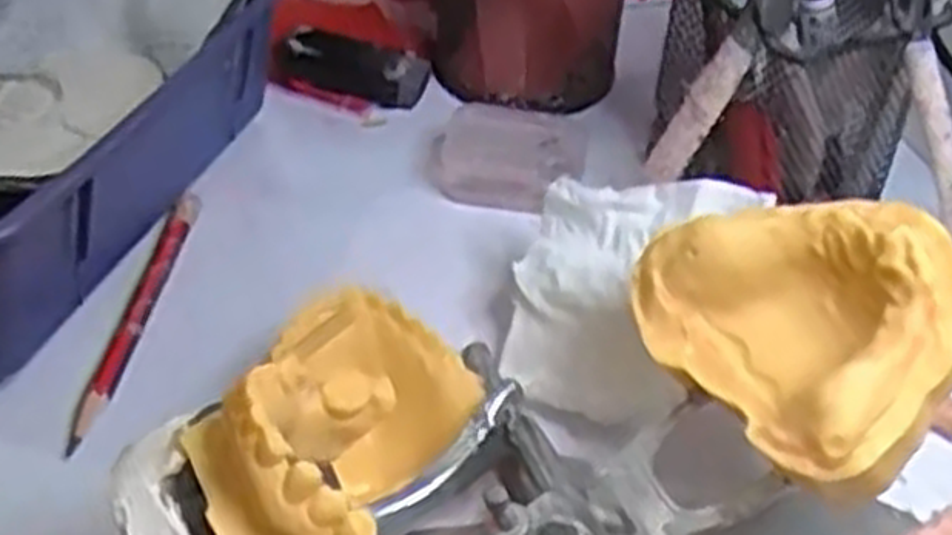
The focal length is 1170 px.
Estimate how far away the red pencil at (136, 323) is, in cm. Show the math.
Opposite edges: (194, 193), (67, 457)
Physical size across the view ≈ 9.4 cm
Apparent size = √((194 - 67)² + (457 - 193)²) = 293 px
Depth = focal length × physical size / apparent size = 1170 × 9.4 / 293 = 37.5 cm
